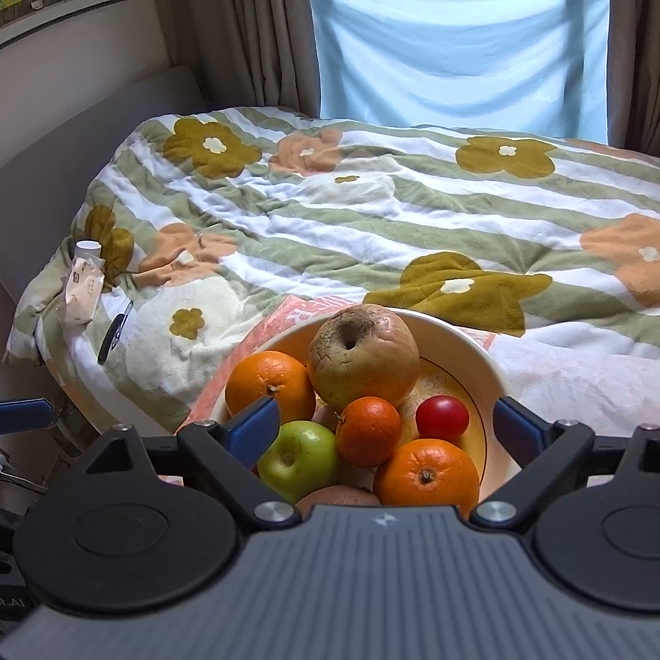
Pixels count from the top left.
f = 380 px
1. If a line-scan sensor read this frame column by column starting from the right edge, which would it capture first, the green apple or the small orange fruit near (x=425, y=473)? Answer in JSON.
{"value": "the small orange fruit"}
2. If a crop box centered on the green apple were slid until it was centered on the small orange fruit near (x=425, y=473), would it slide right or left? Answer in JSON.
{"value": "right"}
